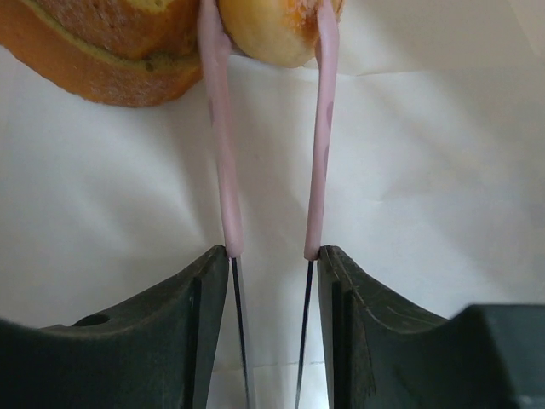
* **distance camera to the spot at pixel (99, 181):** 16.7 centimeters
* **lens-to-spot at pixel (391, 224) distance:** 18.4 centimeters
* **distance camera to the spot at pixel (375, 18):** 20.1 centimeters
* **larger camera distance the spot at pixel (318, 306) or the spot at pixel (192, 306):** The spot at pixel (318, 306)
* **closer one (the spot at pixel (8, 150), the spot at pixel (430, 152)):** The spot at pixel (8, 150)
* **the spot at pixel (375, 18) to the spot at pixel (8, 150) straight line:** 19.2 centimeters
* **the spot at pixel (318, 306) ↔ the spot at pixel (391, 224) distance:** 5.6 centimeters
